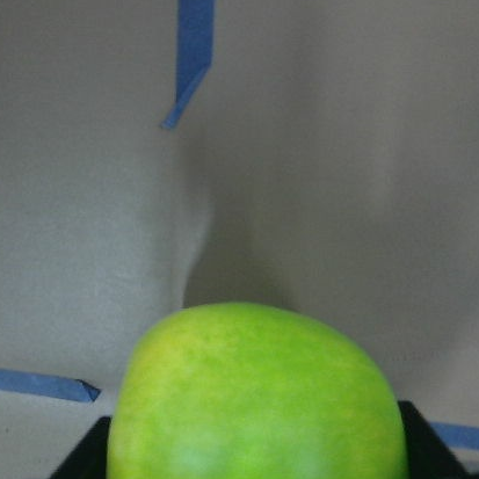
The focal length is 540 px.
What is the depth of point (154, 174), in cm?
16.4
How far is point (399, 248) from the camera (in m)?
0.162
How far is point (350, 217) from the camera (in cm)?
16.0
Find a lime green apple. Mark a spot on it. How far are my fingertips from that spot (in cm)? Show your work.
Where the fingertips would meet: pixel (249, 425), depth ≈ 16.0 cm
Lime green apple: pixel (252, 407), depth ≈ 13.8 cm
Ahead = object depth − fingertip depth = 13.8 − 16.0 = -2.2 cm
Right of the fingertips ≈ -0.1 cm
Down from the fingertips ≈ -1.3 cm
Distance = √(ahead² + right² + down²) = √((-2.2)² + (-0.1)² + (-1.3)²) = 2.6 cm
